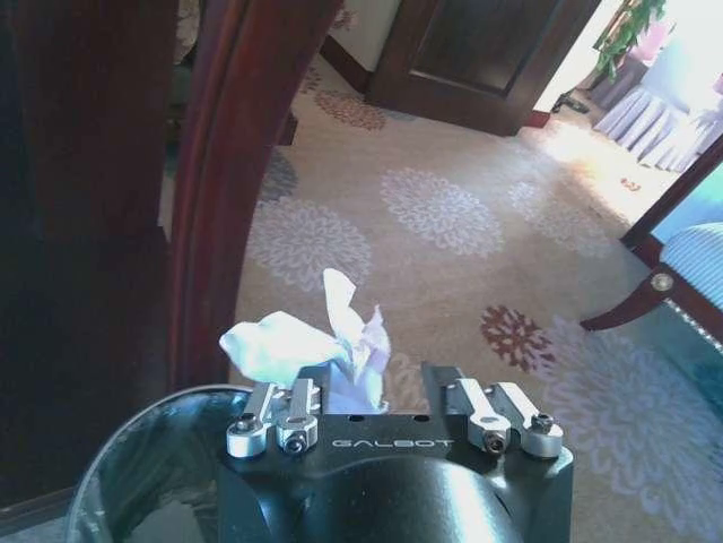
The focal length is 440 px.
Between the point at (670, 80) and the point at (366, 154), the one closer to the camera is the point at (366, 154).
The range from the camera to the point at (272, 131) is 0.353 meters.
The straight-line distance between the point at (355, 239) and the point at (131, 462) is 0.816 meters.
